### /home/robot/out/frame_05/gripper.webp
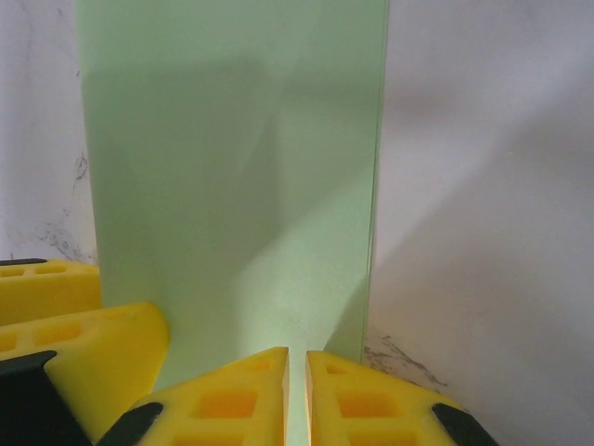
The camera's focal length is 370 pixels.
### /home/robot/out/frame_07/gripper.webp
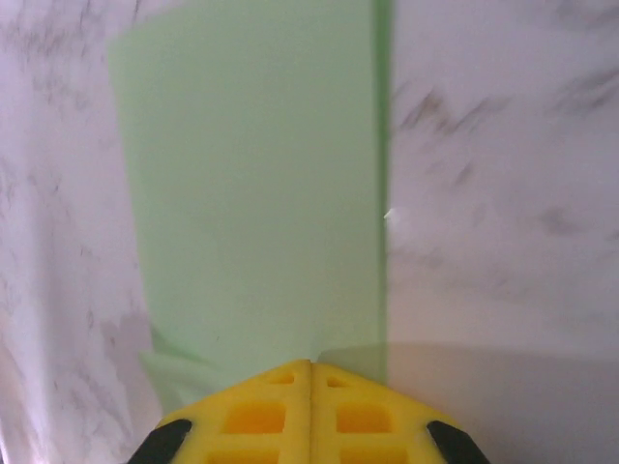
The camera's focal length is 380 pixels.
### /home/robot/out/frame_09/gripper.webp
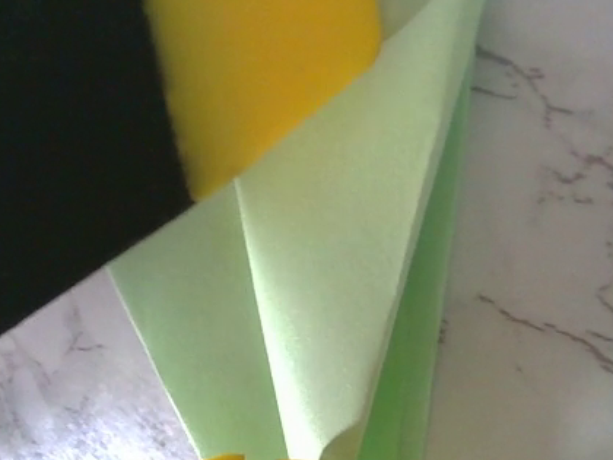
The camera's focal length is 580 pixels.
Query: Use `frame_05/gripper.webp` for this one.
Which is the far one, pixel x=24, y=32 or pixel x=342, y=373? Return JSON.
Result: {"value": "pixel x=24, y=32"}
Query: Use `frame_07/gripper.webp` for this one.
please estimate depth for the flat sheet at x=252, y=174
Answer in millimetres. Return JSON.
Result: {"value_mm": 98}
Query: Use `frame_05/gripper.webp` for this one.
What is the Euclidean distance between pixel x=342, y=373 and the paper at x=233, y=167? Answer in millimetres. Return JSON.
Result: {"value_mm": 57}
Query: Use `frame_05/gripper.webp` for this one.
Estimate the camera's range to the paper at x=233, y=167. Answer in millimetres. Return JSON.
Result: {"value_mm": 97}
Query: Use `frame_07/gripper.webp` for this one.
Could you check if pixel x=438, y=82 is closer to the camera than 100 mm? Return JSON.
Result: {"value": true}
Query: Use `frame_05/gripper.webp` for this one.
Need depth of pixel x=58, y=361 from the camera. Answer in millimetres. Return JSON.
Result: {"value_mm": 80}
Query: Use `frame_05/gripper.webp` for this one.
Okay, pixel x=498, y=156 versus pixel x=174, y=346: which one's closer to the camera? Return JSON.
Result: {"value": "pixel x=498, y=156"}
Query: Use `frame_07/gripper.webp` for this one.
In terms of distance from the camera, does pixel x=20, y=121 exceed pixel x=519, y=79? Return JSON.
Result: {"value": true}
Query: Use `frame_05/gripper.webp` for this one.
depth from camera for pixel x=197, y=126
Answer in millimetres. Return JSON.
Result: {"value_mm": 102}
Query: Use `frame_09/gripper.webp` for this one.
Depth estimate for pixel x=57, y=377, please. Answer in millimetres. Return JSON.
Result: {"value_mm": 158}
